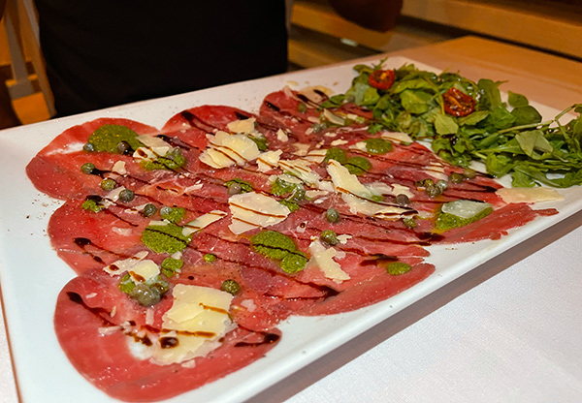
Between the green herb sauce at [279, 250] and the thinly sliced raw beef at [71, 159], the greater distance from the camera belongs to the thinly sliced raw beef.
